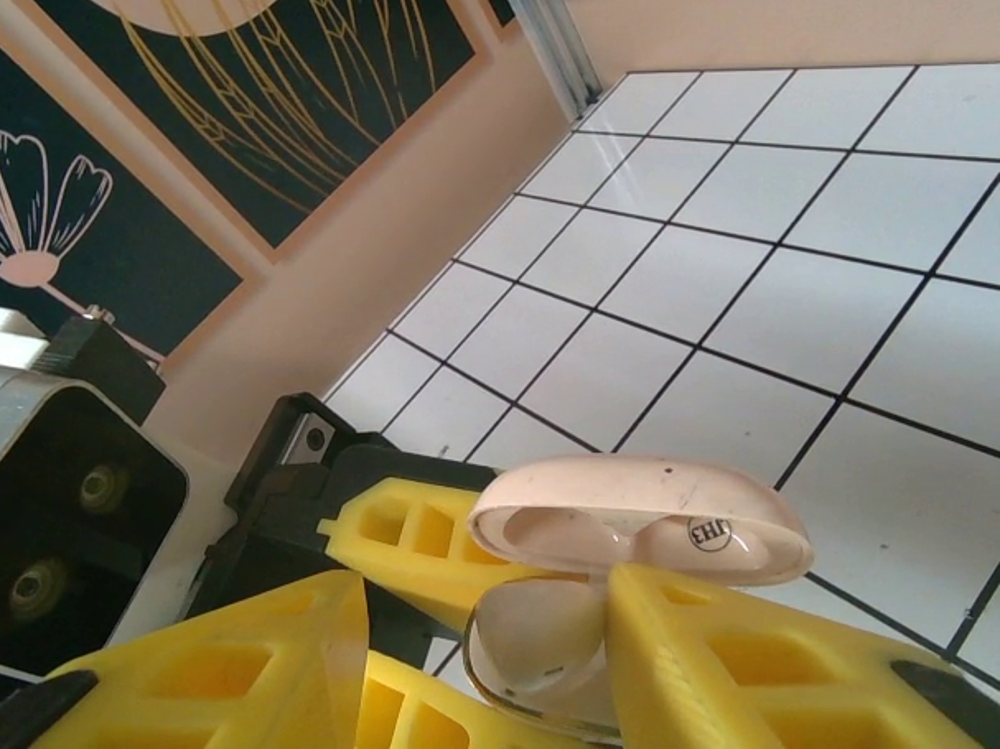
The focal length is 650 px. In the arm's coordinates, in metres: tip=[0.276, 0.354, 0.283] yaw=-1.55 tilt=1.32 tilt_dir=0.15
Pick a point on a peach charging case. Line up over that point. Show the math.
Peach charging case: pixel (577, 517)
Going straight down, the gripper lands at: (511, 622)
Offset right in the image: about 0.012 m
Offset up in the image: about 0.017 m
Image right, in the arm's axes = (cos(yaw), sin(yaw)) = (cos(-1.55), sin(-1.55)) = (0.021, -1.000)
Image up, in the arm's axes = (-sin(yaw), cos(yaw)) = (1.000, 0.021)
Move = offset right * image right + offset up * image up = 0.012 * (0.021, -1.000) + 0.017 * (1.000, 0.021) = (0.017, -0.012) m
Goal = tip + move = (0.276, 0.354) + (0.017, -0.012) = (0.293, 0.342) m
Distance to move = sqrt(0.017^2 + (-0.012)^2) = 0.021 m
Lined up already (within 0.02 m)? 0.021 >= 0.02, so no
